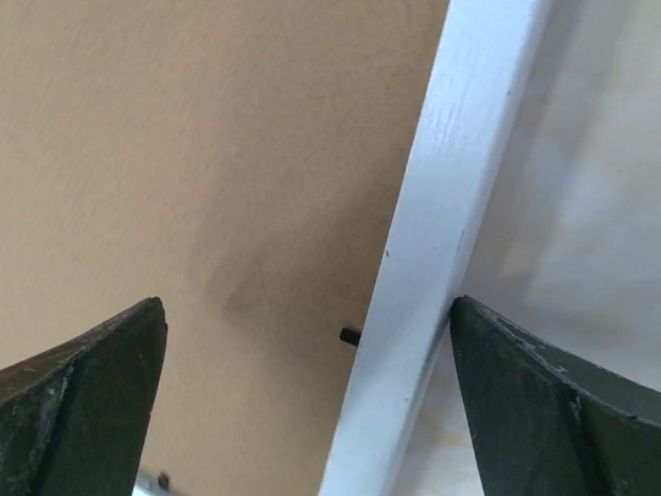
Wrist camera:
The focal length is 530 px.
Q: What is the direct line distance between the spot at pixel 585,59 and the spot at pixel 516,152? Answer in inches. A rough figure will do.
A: Roughly 1 inch.
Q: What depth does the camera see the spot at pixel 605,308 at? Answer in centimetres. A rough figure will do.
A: The spot at pixel 605,308 sits about 14 centimetres away.
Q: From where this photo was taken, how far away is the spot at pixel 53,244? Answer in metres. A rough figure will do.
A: The spot at pixel 53,244 sits about 0.21 metres away.
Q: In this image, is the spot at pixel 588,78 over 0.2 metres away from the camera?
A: No
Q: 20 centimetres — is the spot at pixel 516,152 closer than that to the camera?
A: Yes
